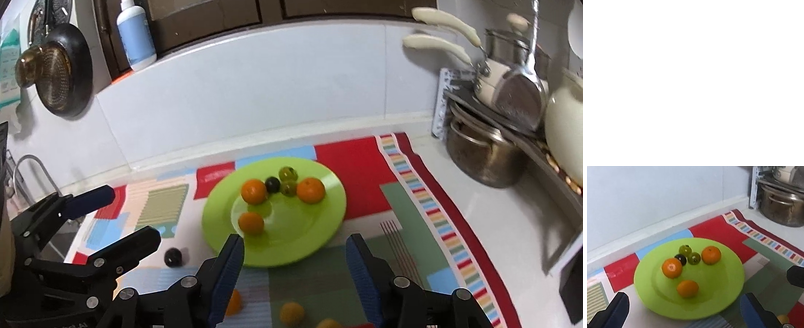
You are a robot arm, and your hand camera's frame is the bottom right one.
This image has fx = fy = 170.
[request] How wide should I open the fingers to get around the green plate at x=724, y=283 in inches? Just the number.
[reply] 8.5
